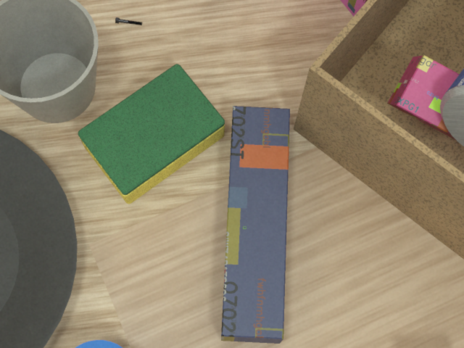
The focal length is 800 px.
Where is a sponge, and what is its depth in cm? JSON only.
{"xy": [152, 133], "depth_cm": 61.2}
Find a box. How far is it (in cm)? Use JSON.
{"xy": [257, 226], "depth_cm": 58.7}
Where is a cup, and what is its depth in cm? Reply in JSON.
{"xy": [48, 57], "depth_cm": 66.1}
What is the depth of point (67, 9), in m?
0.60
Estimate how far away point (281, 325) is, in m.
0.57
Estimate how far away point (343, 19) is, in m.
0.68
